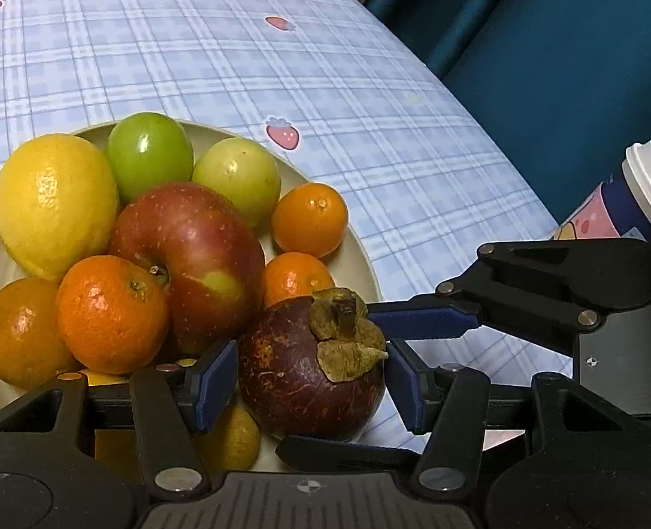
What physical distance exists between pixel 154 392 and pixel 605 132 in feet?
1.49

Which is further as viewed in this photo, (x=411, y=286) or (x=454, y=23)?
(x=454, y=23)

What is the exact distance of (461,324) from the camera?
169mm

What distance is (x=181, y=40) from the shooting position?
248 millimetres

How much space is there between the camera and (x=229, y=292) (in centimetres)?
13.8

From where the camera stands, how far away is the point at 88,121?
181mm

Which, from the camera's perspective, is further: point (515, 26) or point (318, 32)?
point (515, 26)

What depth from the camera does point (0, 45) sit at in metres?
0.18

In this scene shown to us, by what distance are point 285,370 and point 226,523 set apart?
3.30 inches

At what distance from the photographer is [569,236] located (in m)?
0.28

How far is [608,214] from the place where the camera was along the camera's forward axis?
250 millimetres

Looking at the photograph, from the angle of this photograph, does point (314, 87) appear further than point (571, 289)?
Yes

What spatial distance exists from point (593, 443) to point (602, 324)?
0.227 feet

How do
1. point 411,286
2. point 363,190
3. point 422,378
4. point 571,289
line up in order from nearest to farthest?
point 422,378, point 571,289, point 411,286, point 363,190

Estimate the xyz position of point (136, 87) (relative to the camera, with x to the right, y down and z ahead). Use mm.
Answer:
(-99, -92, 207)

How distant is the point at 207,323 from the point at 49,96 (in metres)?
0.14

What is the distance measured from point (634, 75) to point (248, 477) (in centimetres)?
46.1

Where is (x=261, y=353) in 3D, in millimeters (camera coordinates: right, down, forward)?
(-20, 28, 139)

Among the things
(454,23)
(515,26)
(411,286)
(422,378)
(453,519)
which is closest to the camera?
(453,519)

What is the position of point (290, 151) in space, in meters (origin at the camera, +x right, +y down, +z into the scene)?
(-0.018, -0.060, 0.234)

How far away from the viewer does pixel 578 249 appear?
5.82 inches

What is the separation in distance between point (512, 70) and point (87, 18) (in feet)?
1.35

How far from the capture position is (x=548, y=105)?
1.324 feet
